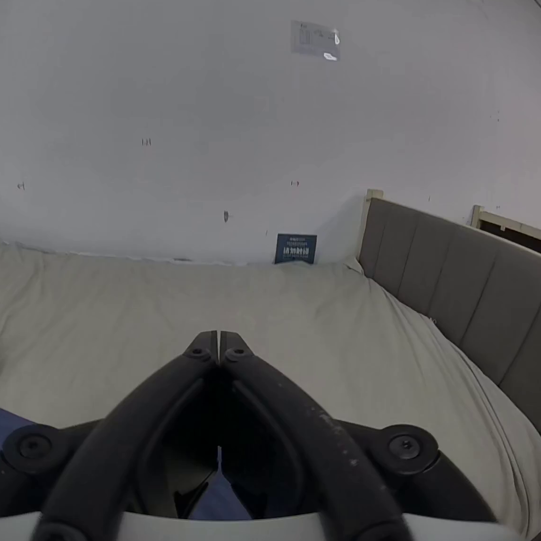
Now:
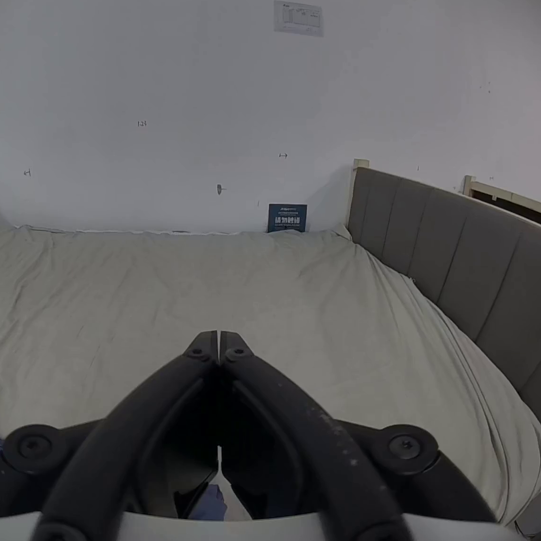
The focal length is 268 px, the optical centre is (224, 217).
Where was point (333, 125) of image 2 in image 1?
[347, 153]
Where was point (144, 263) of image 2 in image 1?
[144, 296]
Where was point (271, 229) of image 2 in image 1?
[278, 260]
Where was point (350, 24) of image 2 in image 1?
[366, 49]
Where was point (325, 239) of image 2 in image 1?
[335, 272]
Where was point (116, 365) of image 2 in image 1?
hidden
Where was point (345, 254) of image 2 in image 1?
[359, 290]
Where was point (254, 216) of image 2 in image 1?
[262, 246]
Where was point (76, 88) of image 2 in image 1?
[78, 99]
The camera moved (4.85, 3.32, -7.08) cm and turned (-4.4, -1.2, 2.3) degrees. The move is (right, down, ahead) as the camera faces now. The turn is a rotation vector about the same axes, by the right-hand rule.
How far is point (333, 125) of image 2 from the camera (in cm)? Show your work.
Same point in image 1: (347, 153)
Lens distortion: too large to triangulate
Depth by eye ≈ 108.7 cm
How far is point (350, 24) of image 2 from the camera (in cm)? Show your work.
Same point in image 1: (366, 49)
Lens distortion: too large to triangulate
Depth by eye ≈ 94.4 cm
